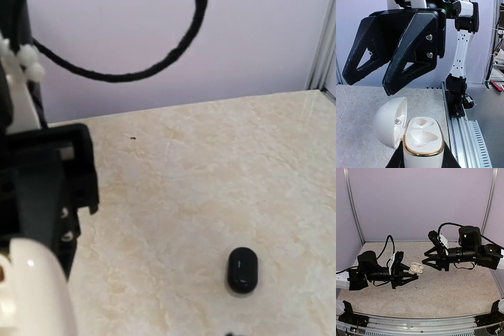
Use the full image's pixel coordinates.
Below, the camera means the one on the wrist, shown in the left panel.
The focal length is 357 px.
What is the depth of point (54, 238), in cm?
14.4
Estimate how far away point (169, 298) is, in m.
0.435
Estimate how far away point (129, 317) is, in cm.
41.6
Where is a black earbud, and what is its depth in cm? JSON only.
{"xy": [241, 269], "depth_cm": 43.8}
